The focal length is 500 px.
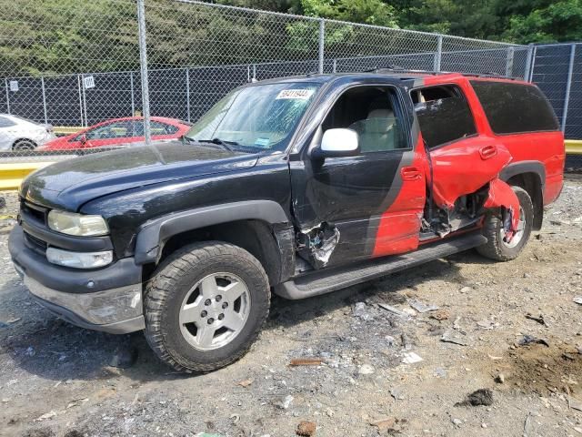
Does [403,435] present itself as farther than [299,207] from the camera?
No

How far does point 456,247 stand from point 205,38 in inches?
549

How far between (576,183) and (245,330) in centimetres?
861

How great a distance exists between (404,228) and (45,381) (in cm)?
289

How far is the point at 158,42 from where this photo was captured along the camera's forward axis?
17.8 m

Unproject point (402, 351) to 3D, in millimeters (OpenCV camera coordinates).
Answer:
(800, 957, 3598)

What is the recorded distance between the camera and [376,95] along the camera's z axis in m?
4.36

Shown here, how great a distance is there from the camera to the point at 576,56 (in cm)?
1059

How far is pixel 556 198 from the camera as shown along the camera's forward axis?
19.2ft

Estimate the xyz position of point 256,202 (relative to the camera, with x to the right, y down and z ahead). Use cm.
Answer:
(-23, -11, 331)

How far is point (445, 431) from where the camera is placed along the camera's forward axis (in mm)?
2719

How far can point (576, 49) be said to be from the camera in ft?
34.6

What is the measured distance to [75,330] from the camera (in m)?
3.96

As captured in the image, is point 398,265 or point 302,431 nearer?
point 302,431

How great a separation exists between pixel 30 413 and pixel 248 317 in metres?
1.40

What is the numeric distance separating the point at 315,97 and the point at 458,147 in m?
1.54

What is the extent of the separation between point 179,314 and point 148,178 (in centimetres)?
86

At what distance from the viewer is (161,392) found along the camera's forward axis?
10.2 feet

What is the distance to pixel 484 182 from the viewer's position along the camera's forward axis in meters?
4.59

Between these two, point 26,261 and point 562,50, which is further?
point 562,50

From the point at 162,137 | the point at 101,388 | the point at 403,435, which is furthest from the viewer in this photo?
the point at 162,137

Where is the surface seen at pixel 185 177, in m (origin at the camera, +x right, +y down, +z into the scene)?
(-0.66, -0.25, 3.12)

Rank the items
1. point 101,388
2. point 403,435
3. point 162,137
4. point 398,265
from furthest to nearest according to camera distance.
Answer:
point 162,137 → point 398,265 → point 101,388 → point 403,435
